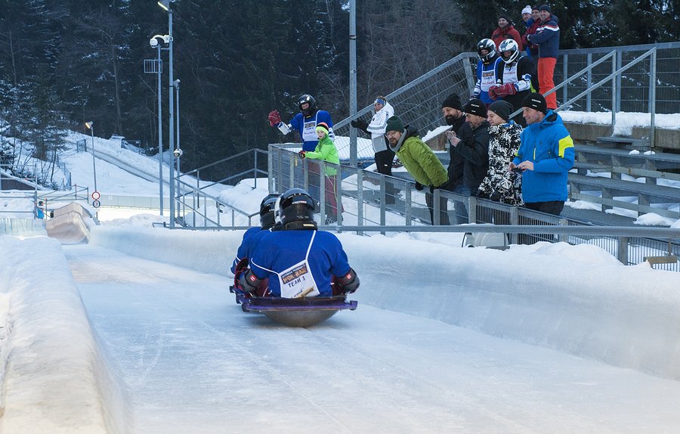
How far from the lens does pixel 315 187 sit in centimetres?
1400

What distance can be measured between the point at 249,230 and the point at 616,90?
8.37m

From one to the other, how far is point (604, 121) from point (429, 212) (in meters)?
6.36

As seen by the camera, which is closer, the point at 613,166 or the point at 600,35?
the point at 613,166

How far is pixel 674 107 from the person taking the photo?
15617mm

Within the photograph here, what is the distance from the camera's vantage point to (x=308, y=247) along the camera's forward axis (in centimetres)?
833

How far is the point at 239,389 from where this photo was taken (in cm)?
568

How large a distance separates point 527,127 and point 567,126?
760 centimetres

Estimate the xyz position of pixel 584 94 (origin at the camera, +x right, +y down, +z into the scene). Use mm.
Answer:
(3993, -1994, 16891)

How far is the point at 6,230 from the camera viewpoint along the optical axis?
46.7m

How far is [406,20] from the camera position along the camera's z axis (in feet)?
229

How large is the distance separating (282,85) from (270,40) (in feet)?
11.7

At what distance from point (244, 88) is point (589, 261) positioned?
7344cm

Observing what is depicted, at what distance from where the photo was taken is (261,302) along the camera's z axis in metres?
8.23

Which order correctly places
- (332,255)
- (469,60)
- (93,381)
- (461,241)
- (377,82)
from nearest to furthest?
1. (93,381)
2. (332,255)
3. (461,241)
4. (469,60)
5. (377,82)

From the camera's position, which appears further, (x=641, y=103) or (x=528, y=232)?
(x=641, y=103)

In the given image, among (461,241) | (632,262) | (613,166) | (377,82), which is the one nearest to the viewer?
(632,262)

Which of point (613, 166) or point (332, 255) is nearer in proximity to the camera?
point (332, 255)

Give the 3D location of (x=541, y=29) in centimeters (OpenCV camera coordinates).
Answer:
(301, -281, 1546)

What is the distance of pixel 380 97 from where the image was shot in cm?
1564

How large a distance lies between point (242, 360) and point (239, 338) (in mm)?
1019

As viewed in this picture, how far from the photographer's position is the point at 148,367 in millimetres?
6332

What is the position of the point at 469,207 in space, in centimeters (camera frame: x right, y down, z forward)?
(124, -9, 988)
